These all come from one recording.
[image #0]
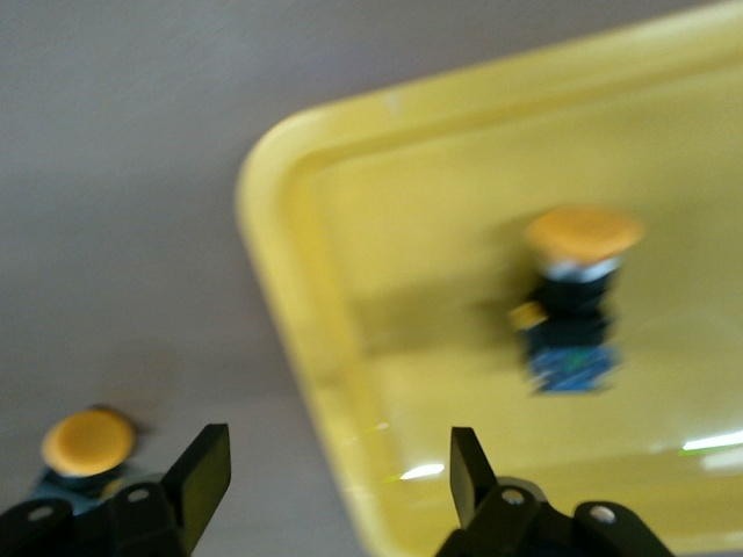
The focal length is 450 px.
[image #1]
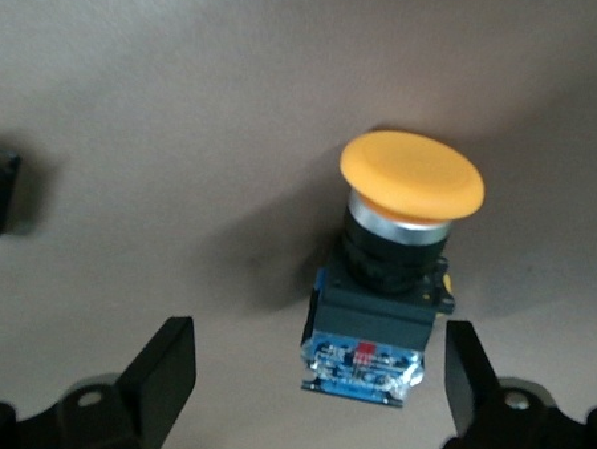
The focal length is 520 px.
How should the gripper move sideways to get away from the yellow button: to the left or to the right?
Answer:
Left
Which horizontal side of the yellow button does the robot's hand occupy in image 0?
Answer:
Right
